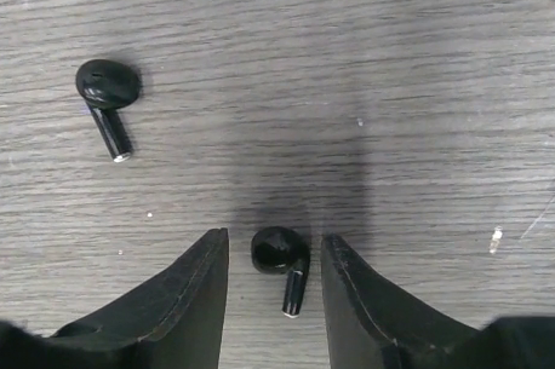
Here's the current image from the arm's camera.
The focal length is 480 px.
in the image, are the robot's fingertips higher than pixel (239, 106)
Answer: no
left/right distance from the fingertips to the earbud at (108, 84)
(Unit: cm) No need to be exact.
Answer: 5cm left
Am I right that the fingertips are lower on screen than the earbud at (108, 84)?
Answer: yes
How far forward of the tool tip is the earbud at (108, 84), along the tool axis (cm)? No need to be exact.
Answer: approx. 3cm
